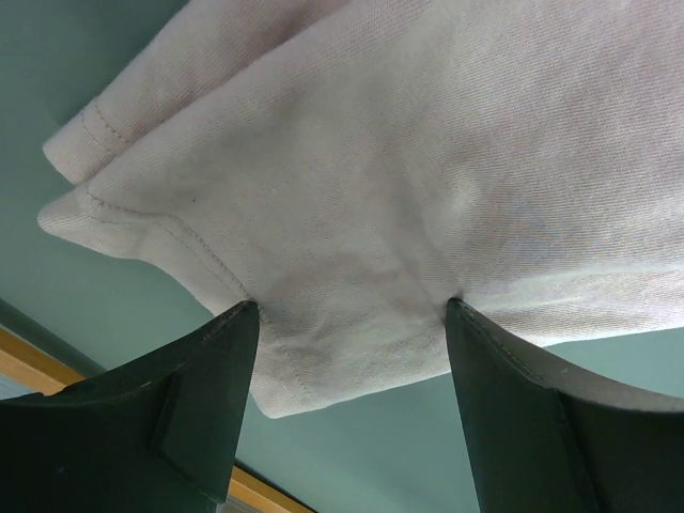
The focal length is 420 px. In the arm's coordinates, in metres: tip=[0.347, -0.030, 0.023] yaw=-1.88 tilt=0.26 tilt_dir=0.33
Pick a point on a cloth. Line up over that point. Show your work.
Cloth: at (353, 165)
Going straight down, the gripper lands at: (350, 310)
Gap right in the image ~ 0.001 m
Gap up in the image ~ 0.055 m
Image right, in the arm's axes = (cos(yaw), sin(yaw)) = (cos(-1.88), sin(-1.88)) = (-0.304, -0.953)
Image up, in the arm's axes = (-sin(yaw), cos(yaw)) = (0.953, -0.304)
Move = gap right * image right + gap up * image up = 0.001 * (-0.304, -0.953) + 0.055 * (0.953, -0.304) = (0.052, -0.018) m
Goal = tip + move = (0.347, -0.030) + (0.052, -0.018) = (0.399, -0.048) m
Distance to move = sqrt(0.052**2 + (-0.018)**2) = 0.055 m
Already lined up (within 0.02 m)? 0.055 >= 0.02, so no
